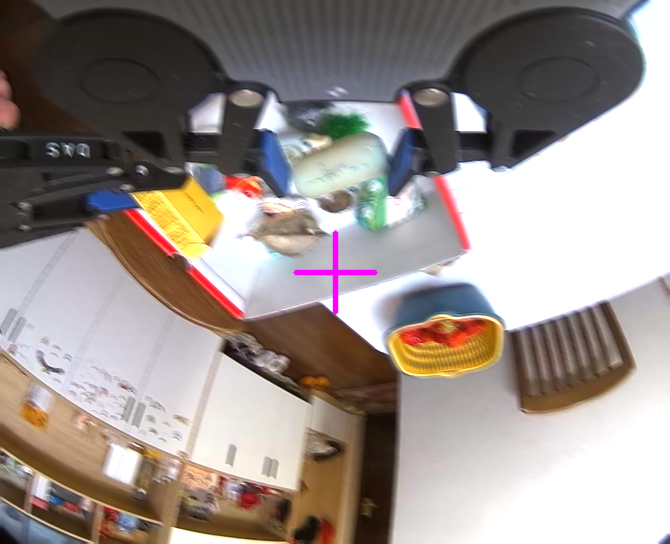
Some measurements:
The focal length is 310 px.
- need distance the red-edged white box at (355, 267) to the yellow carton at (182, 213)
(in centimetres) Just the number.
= 19.4
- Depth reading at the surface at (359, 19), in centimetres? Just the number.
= 3.8
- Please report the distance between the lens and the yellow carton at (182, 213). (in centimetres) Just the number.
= 17.9
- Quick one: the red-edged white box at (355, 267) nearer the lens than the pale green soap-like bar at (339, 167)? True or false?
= false
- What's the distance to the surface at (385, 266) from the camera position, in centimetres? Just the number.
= 30.8
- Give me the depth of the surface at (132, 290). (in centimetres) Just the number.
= 155.9
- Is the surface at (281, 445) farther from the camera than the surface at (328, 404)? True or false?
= false
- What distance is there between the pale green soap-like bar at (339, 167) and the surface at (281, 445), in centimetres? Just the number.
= 241.9
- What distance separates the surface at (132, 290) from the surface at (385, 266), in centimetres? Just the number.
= 178.1
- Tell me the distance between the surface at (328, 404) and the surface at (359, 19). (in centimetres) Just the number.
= 299.6
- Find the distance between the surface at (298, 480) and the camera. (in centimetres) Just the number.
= 202.9
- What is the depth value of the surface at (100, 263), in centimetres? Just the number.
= 141.5
